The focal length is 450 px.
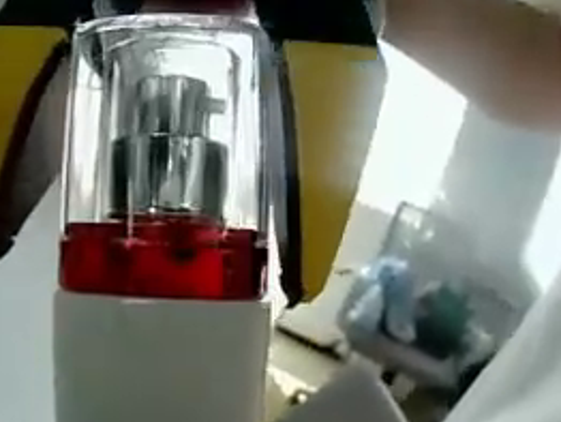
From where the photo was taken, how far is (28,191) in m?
0.076

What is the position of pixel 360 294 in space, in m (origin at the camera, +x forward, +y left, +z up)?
(1.754, -0.324, -0.319)

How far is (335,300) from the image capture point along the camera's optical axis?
2.580 m

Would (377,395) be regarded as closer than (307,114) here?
No

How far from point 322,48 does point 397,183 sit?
93.37 inches

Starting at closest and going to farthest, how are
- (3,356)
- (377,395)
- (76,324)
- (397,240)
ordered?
(76,324) < (377,395) < (3,356) < (397,240)

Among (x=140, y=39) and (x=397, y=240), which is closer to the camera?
(x=140, y=39)

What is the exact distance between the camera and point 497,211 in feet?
7.588

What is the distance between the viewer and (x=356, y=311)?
1.719 m

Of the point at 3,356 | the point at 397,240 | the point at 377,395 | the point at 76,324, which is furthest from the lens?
the point at 397,240

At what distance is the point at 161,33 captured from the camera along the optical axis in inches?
2.91

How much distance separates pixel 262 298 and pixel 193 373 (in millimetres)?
19

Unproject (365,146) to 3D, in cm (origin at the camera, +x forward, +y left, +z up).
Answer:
(7.8, -1.5, 1.1)

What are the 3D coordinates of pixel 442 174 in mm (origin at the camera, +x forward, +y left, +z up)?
(2340, -882, 200)

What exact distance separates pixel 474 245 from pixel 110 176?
254.1cm

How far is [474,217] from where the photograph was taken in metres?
2.332

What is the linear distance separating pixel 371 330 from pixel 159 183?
1.722 metres

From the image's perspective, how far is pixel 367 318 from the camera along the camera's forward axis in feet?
5.559

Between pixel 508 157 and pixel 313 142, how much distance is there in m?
2.561

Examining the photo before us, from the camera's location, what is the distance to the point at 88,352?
2.73 inches

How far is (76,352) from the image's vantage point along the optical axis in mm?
70

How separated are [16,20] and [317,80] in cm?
6.2

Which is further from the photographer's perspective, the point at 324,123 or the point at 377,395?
the point at 377,395
